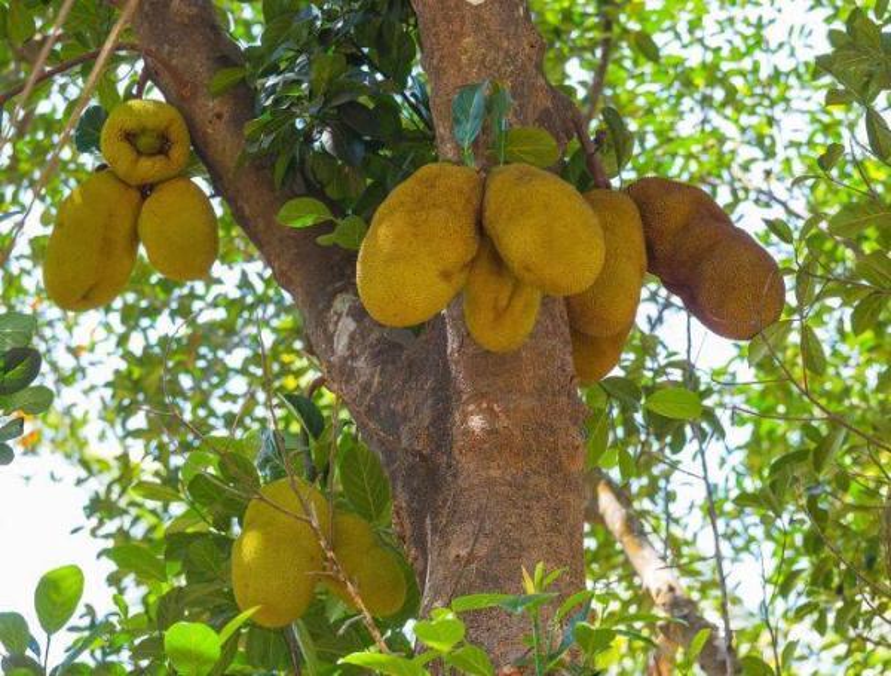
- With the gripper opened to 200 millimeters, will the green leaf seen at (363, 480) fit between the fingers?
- Yes.
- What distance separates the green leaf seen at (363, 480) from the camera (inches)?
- 168.4 inches from the camera.
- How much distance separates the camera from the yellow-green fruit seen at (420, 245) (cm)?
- Depth: 352.3 centimeters.
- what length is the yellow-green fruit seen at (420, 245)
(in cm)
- Somewhere around 31.5 centimeters.
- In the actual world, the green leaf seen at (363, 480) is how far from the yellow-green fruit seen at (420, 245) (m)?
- 0.903 meters
